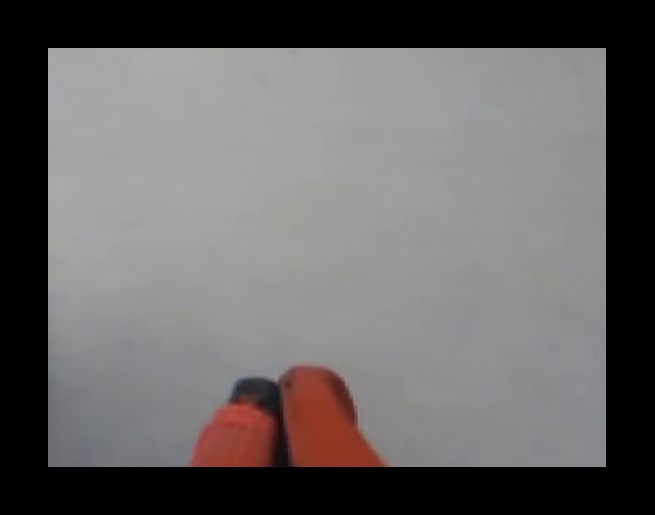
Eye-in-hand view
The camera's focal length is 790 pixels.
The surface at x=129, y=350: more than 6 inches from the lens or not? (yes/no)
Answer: yes
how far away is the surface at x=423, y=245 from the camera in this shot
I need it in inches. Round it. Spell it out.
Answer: fourteen inches
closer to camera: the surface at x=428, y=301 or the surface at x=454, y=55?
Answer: the surface at x=428, y=301
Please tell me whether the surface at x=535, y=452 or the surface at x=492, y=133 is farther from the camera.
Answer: the surface at x=492, y=133
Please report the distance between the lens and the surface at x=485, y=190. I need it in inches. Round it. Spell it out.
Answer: fourteen inches
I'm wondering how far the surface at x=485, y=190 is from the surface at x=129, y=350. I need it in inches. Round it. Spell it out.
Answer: seven inches
